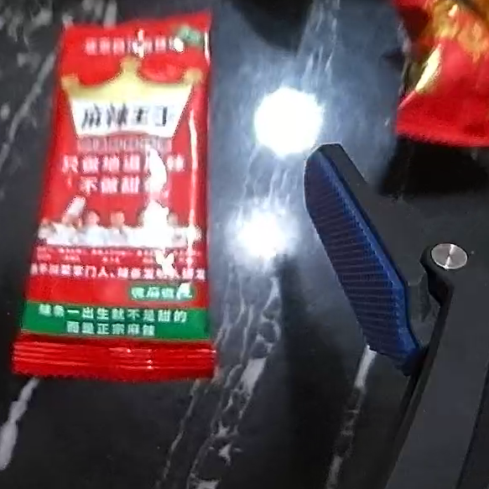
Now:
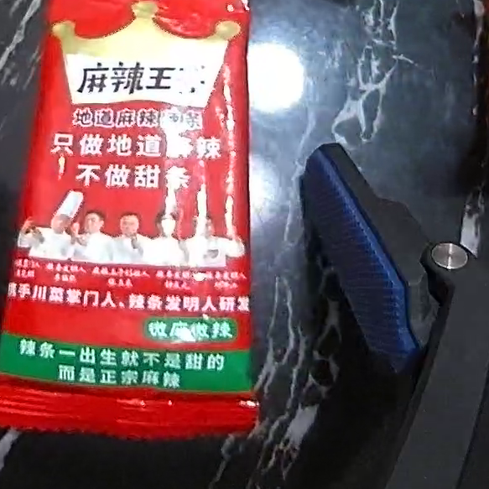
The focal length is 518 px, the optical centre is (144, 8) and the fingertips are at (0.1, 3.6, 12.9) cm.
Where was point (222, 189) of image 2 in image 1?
[186, 192]
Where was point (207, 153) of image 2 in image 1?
[175, 167]
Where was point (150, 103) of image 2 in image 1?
[133, 133]
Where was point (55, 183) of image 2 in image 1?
[65, 191]
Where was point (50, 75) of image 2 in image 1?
[60, 115]
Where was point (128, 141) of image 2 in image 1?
[117, 160]
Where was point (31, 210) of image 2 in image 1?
[47, 212]
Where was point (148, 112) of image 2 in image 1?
[131, 140]
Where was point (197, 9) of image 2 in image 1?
[170, 62]
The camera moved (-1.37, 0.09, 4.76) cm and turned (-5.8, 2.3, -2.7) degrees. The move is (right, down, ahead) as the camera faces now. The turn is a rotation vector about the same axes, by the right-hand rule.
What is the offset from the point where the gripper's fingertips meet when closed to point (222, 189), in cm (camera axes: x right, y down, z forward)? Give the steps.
Same point in image 1: (186, 192)
Lens distortion: noticeable, but triangulation still works here
Corrected for the turn = (186, 192) rotated by (5.8, -2.3, 2.7) degrees = (157, 136)
Disparity in x = 157 - 222 = -65 px
Pixels from centre = 157 - 144 = 13 px
Depth = (focal length * move right - pixels from centre * move ahead) / disparity = (518 * (-1.37) - 13 * 4.76) / (-65) = (-709.66 - 61.88) / (-65) = -771.54 / (-65) = 11.9 cm
Right of the camera: about 1.9 cm
Down from the camera: about 4.4 cm
Offset = (right, down, depth) - fingertips = (1.9, 4.4, 11.9) - (0.1, 3.6, 12.9) = (1.8, 0.8, -1.0) cm
Between the fingers? yes
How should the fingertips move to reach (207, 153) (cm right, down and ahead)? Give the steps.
Same point in image 1: (175, 167)
Lens distortion: small
Corrected for the turn = (175, 167) rotated by (5.8, -2.3, 2.7) degrees = (148, 112)
Disparity in x = 148 - 207 = -59 px
Pixels from centre = 148 - 144 = 4 px
Depth = (focal length * move right - pixels from centre * move ahead) / disparity = (518 * (-1.37) - 4 * 4.76) / (-59) = (-709.66 - 19.04) / (-59) = -728.7 / (-59) = 12.4 cm
Right of the camera: about 1.6 cm
Down from the camera: about 3.6 cm
Offset = (right, down, depth) - fingertips = (1.6, 3.6, 12.4) - (0.1, 3.6, 12.9) = (1.5, 0.0, -0.5) cm
Between the fingers? yes
